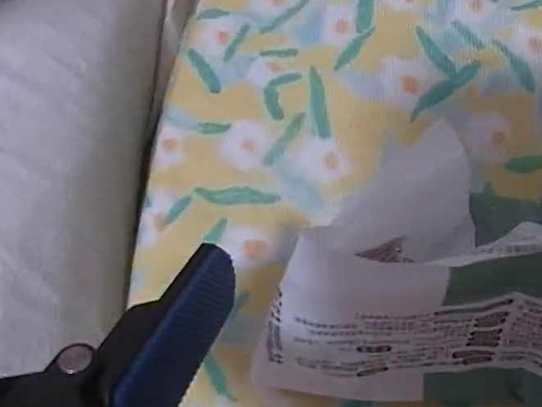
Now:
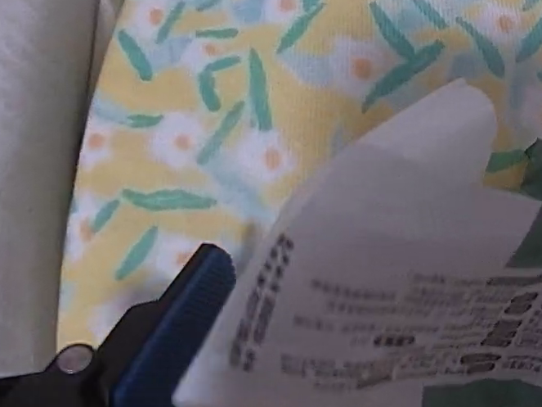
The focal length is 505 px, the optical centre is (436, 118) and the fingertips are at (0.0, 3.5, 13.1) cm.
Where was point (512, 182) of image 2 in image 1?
out of view
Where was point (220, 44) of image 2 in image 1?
[282, 62]
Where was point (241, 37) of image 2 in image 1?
[301, 56]
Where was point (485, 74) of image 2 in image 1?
[517, 89]
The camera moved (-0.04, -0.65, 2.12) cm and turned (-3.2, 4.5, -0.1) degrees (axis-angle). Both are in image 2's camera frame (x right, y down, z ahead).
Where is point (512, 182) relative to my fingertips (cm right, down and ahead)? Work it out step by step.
Same point in image 1: out of view, so can't triangulate
Depth by eye ≈ 14.3 cm
Right of the camera = (x − centre x) × depth / focal length = (512 − 436) × 14.3 / 505 = 2.2 cm
Down from the camera = (y − centre y) × depth / focal length = (182 − 118) × 14.3 / 505 = 1.8 cm
Offset = (right, down, depth) − fingertips = (2.2, 1.8, 14.3) − (0.0, 3.5, 13.1) = (2.2, -1.7, 1.2) cm
Would the fingertips close on that exact spot? no
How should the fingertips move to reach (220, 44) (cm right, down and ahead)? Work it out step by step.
Same point in image 1: (282, 62)
Lens distortion: too large to triangulate
Depth by eye ≈ 15.2 cm
Right of the camera ≈ -7.0 cm
Down from the camera ≈ -2.4 cm
Offset = (right, down, depth) − fingertips = (-7.0, -2.4, 15.2) − (0.0, 3.5, 13.1) = (-7.0, -5.9, 2.1) cm
Would the fingertips close on that exact spot? no
